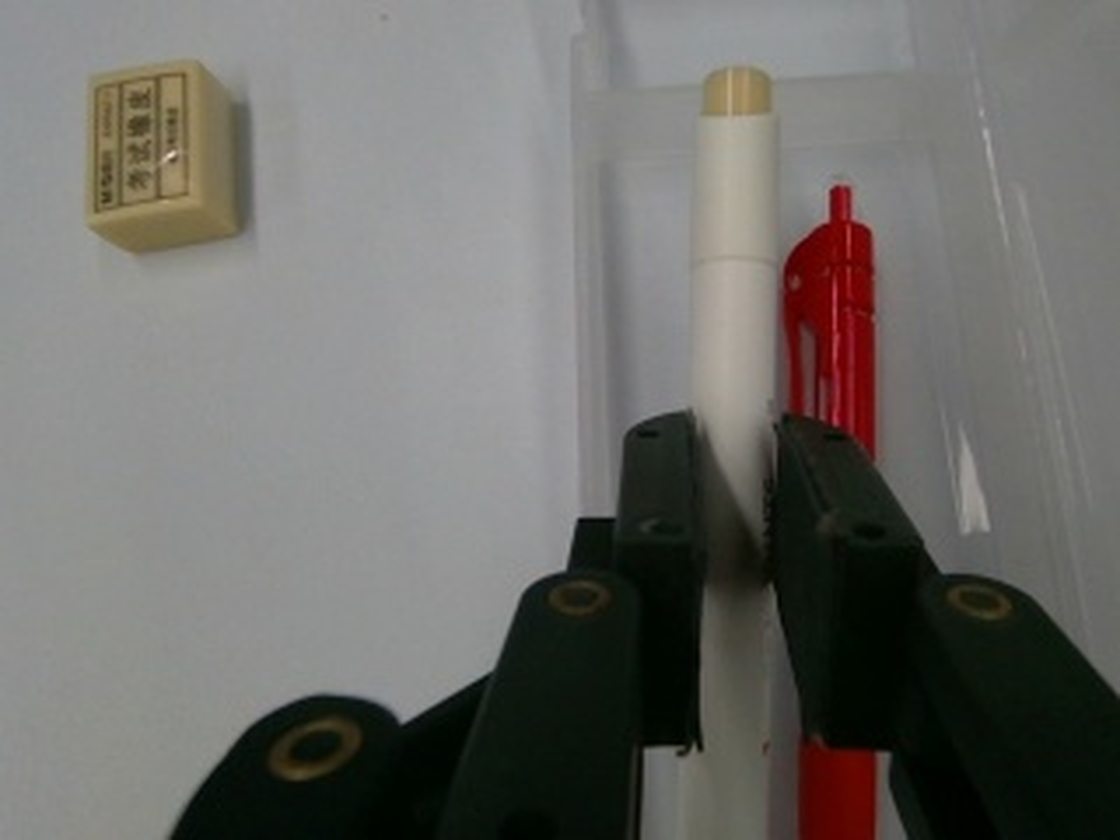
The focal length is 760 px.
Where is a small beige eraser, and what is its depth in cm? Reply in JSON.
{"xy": [159, 162], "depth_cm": 14.1}
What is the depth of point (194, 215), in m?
0.141
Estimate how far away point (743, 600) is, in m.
0.094
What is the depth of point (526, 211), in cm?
14.9
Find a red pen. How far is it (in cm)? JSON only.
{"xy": [831, 260], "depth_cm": 13.1}
